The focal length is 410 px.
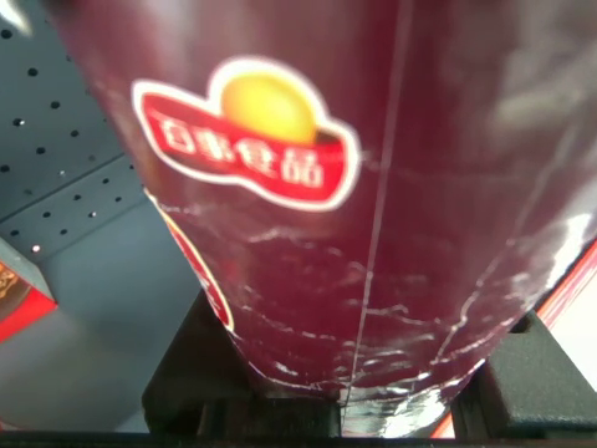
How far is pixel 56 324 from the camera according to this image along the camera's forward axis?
0.302m

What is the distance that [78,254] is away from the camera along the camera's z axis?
0.336 meters

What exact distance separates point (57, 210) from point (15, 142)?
2.47 inches

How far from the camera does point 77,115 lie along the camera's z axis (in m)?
0.284

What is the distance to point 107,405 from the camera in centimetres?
26.9

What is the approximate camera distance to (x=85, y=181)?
0.316 metres

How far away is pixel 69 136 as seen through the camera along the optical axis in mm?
289

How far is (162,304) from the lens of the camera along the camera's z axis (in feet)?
1.021

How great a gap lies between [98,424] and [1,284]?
109mm

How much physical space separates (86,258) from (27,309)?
0.188 ft

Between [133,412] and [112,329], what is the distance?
0.063 m

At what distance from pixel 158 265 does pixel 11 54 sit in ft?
0.550

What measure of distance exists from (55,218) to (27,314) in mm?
72

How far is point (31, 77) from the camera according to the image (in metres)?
0.254

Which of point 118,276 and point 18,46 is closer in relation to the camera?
point 18,46

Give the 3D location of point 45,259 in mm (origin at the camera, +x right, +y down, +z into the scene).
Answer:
(-201, 28, 331)

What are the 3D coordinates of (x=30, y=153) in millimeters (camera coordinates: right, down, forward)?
(-179, -47, 279)

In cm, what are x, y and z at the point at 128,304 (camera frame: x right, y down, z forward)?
(-12.7, 6.0, 31.1)

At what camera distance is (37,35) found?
244 millimetres
